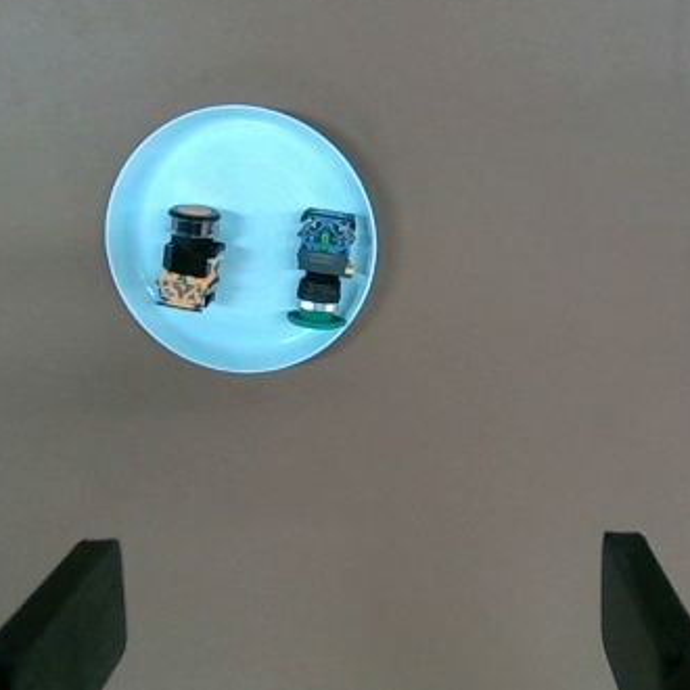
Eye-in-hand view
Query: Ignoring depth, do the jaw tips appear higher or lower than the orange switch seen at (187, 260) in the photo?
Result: Lower
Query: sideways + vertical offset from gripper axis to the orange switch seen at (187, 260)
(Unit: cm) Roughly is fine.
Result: Left by 15 cm, then up by 2 cm
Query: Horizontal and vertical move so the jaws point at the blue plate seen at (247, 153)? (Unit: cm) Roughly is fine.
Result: Left by 11 cm, then up by 9 cm
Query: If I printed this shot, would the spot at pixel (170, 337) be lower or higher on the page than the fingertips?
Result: Higher
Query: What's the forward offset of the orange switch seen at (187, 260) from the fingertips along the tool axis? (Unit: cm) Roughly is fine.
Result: 38 cm
